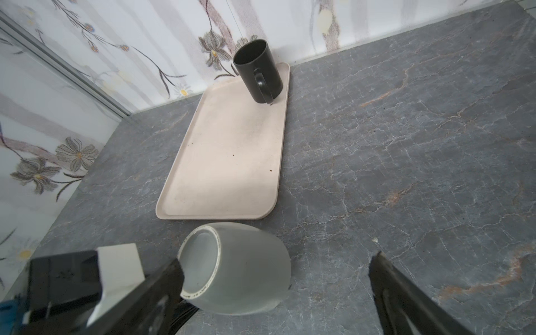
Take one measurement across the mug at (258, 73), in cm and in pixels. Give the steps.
Physical span ≈ 7.2 cm
Edges: (243, 81), (275, 65)
Span in the image = √((275 − 243)² + (81 − 65)²) = 36 px
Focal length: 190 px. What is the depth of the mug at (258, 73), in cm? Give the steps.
Distance = focal length × physical span ÷ span in the image = 190 × 7.2 ÷ 36 = 38.0 cm
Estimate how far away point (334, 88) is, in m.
0.390
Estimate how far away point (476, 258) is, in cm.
19.4
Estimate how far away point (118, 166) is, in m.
0.563
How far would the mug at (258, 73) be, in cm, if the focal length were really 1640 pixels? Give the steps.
Distance = focal length × physical span ÷ span in the image = 1640 × 7.2 ÷ 36 = 328.0 cm
